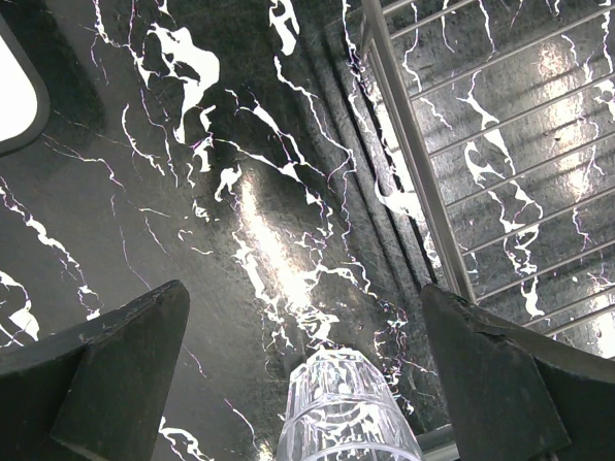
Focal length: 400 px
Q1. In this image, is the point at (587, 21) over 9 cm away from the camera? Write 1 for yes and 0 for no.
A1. 1

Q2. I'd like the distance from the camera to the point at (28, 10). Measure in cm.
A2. Estimated at 19.9 cm.

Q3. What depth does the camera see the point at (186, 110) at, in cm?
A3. About 21.6 cm.

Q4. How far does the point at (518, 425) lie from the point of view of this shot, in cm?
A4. 8.1 cm or so.

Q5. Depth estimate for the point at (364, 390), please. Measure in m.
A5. 0.226 m or so.

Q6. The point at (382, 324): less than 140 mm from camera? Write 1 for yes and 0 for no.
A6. 0

